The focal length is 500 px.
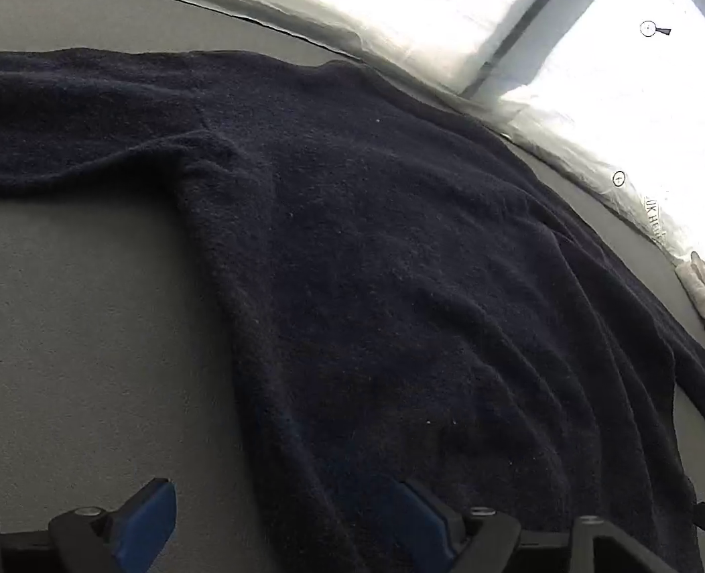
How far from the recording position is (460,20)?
1.814 ft

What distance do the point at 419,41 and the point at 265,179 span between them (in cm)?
41.1

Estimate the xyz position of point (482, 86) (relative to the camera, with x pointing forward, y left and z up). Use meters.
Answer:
(0.618, -0.177, 0.270)

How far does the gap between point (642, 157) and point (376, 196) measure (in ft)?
2.088

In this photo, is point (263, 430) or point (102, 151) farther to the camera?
point (102, 151)

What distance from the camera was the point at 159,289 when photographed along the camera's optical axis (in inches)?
8.82

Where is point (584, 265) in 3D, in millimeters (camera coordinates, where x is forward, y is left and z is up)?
(485, -242, 29)

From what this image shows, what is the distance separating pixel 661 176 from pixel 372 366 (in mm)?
796

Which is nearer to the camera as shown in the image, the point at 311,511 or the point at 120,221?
the point at 311,511

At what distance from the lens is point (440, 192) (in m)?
0.410

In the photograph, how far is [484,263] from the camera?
0.374 metres

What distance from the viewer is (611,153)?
729mm

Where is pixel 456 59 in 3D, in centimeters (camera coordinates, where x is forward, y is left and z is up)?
(59.3, -14.0, 29.6)

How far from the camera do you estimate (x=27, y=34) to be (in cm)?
31.4

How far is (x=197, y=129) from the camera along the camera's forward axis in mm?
291

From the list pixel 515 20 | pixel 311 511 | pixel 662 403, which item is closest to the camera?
pixel 311 511

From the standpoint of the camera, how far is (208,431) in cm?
19.2

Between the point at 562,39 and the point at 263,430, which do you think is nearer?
the point at 263,430

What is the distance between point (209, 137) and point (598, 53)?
1.856 feet

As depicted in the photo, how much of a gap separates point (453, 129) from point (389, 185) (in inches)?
8.16

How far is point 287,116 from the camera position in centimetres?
36.5

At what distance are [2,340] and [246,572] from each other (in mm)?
137

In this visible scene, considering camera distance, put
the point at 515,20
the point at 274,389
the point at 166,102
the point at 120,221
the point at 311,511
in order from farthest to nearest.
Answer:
the point at 515,20
the point at 166,102
the point at 120,221
the point at 274,389
the point at 311,511
